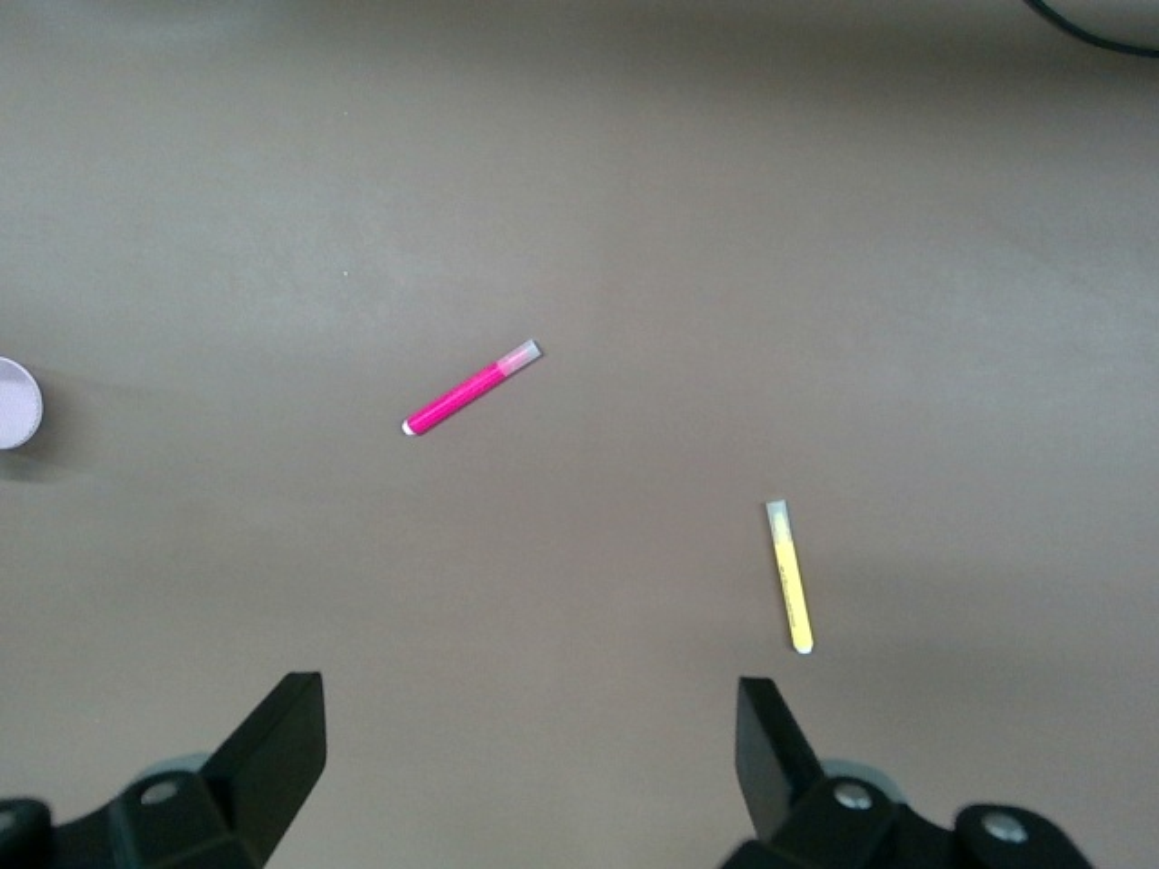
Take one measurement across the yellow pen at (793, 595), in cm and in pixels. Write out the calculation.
True size ≈ 13.4 cm
Opposite edges: (776, 502), (804, 653)
Size in the image = √((804 − 776)² + (653 − 502)²) = 154 px
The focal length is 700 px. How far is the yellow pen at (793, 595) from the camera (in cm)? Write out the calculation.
Depth = focal length × true size ÷ size in the image = 700 × 13.4 ÷ 154 = 60.9 cm
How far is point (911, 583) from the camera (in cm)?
59.6
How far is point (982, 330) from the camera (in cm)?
58.1
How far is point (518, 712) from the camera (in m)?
0.619
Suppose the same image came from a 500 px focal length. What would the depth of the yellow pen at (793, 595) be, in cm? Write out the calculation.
Depth = focal length × true size ÷ size in the image = 500 × 13.4 ÷ 154 = 43.5 cm
